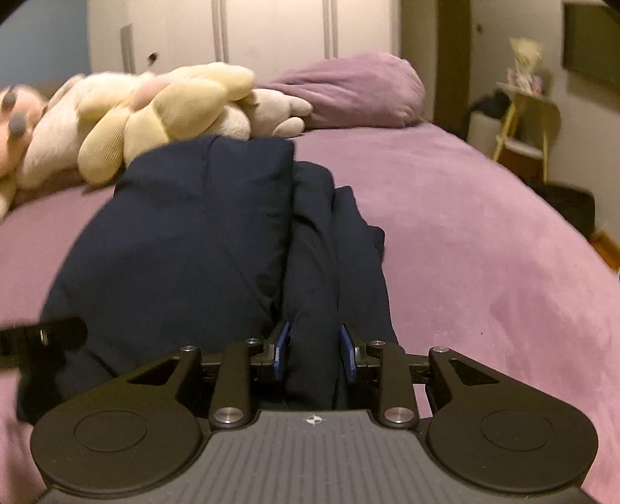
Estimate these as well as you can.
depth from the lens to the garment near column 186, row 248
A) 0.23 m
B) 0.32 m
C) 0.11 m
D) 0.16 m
D) 0.16 m
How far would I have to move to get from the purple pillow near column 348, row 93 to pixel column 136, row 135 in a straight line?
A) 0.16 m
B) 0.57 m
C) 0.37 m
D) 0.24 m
B) 0.57 m
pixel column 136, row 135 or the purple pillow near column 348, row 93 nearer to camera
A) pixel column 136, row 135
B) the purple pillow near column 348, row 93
A) pixel column 136, row 135
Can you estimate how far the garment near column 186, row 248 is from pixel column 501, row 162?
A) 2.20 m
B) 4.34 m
A) 2.20 m
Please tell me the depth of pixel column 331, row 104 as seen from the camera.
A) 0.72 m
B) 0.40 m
A) 0.72 m
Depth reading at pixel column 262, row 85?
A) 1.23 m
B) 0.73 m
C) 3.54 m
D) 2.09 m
B) 0.73 m
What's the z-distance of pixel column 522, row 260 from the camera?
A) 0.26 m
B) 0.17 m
A) 0.26 m
